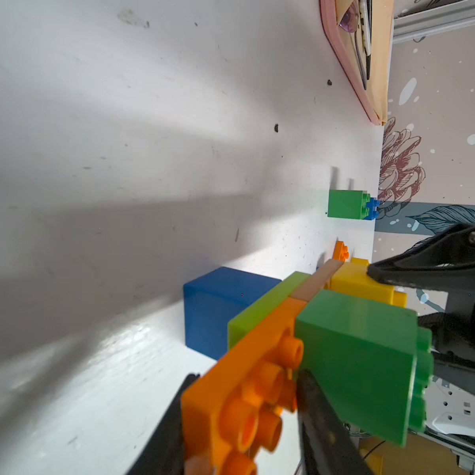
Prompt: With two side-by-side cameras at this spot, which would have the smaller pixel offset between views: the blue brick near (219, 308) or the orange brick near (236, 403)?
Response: The blue brick.

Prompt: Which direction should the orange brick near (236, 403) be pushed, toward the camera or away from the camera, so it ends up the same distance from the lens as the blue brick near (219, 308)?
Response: Away from the camera.

